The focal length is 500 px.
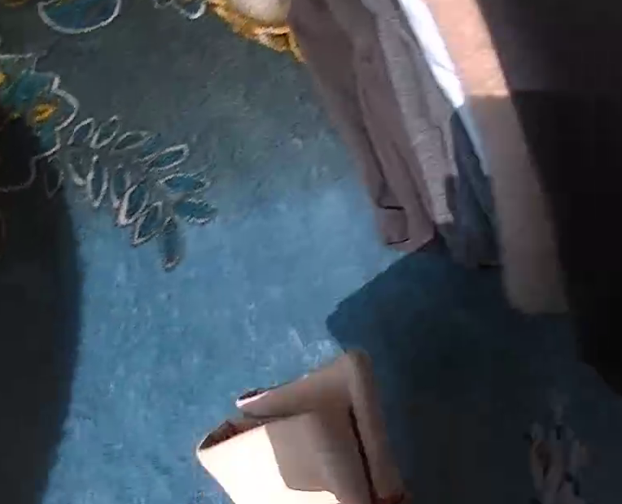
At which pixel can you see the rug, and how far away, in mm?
[132,384], 218 mm

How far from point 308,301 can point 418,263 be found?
8.6 cm

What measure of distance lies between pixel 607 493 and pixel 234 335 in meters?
0.359

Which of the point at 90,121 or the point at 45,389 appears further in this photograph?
the point at 90,121

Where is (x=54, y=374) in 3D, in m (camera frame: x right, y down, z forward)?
(-0.118, 0.048, 0.203)

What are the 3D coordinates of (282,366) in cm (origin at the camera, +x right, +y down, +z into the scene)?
(-1.5, 5.9, 25.5)

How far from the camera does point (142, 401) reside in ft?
0.715

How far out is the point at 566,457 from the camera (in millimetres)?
336

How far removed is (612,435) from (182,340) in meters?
0.381

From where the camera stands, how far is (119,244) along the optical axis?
236 millimetres

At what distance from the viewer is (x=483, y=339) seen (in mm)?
326

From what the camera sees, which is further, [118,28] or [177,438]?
[118,28]

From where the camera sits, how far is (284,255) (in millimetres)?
275

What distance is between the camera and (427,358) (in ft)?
0.983

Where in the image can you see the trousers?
[295, 457]

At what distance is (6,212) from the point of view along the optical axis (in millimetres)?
215

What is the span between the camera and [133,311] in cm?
23.0

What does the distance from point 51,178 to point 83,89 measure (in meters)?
0.058

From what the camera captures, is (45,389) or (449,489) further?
(449,489)
